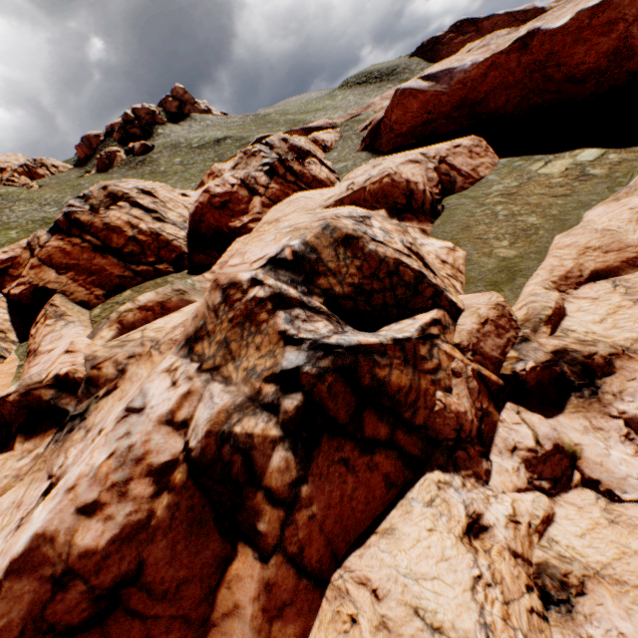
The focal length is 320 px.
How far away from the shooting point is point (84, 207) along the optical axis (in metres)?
27.9

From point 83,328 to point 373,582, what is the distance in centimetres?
2230

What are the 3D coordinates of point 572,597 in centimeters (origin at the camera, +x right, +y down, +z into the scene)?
(538, 591, 677)

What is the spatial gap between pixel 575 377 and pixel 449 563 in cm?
697

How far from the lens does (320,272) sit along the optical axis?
10008mm

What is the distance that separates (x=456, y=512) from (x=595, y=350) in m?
6.73

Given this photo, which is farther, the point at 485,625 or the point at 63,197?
the point at 63,197

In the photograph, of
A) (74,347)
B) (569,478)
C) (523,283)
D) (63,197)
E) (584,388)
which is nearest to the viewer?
(569,478)

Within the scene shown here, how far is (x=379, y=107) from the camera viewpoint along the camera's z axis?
1932 inches

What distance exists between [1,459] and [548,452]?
20.5 metres

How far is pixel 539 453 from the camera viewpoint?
8.66 m

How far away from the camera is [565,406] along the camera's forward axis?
9.45m

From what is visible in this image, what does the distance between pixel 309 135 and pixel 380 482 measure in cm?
4978

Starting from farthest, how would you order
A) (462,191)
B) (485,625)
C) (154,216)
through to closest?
(154,216), (462,191), (485,625)

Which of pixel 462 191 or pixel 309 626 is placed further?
pixel 462 191

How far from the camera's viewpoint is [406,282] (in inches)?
411

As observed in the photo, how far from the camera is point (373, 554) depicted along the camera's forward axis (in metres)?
6.56

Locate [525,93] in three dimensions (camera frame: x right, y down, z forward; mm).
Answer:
(19281, -21046, 29734)

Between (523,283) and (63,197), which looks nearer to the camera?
(523,283)

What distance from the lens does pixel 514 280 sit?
1538cm

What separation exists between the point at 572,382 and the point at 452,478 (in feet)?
16.5

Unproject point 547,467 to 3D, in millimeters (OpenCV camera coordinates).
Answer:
(6158, 3984, 8586)

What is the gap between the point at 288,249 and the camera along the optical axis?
991 centimetres
